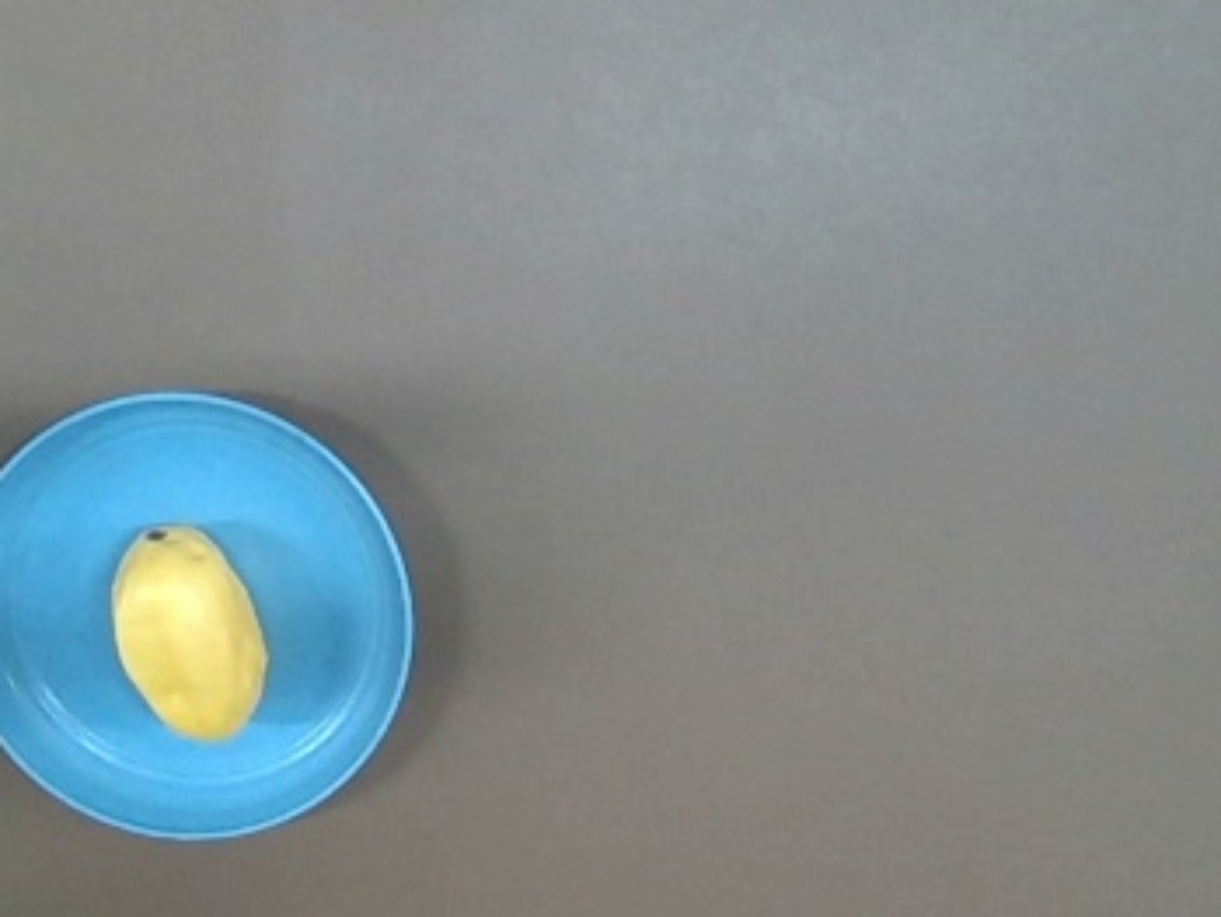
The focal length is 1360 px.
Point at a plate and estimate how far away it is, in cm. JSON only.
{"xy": [43, 685], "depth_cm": 59.3}
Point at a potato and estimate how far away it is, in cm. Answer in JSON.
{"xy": [190, 636], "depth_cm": 52.7}
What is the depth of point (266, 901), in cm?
61.5
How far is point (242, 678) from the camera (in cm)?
54.1
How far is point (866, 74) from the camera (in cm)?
54.8
